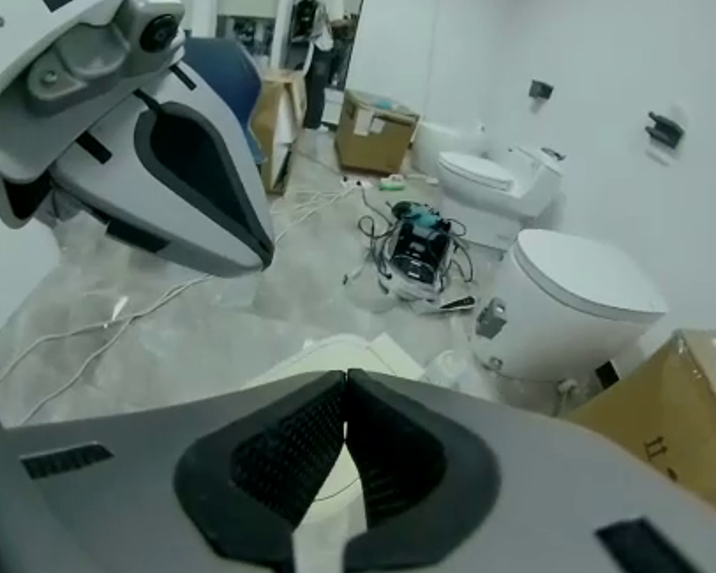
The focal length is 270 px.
<question>Estimate the camera's range to the lid at (x=327, y=358).</question>
<answer>Somewhere near 0.46m.</answer>
<question>Estimate the camera's range to the person at (x=327, y=6).</question>
<answer>Somewhere near 1.62m.</answer>
<question>Estimate the camera's range to the point at (x=503, y=230).</question>
<answer>Somewhere near 1.63m.</answer>
<question>Estimate the camera's range to the point at (x=214, y=312).</question>
<answer>Somewhere near 0.92m.</answer>
<question>Estimate the camera's range to the point at (x=503, y=52).</question>
<answer>Somewhere near 1.97m.</answer>
<question>Estimate the camera's range to the point at (x=411, y=74).</question>
<answer>Somewhere near 2.36m.</answer>
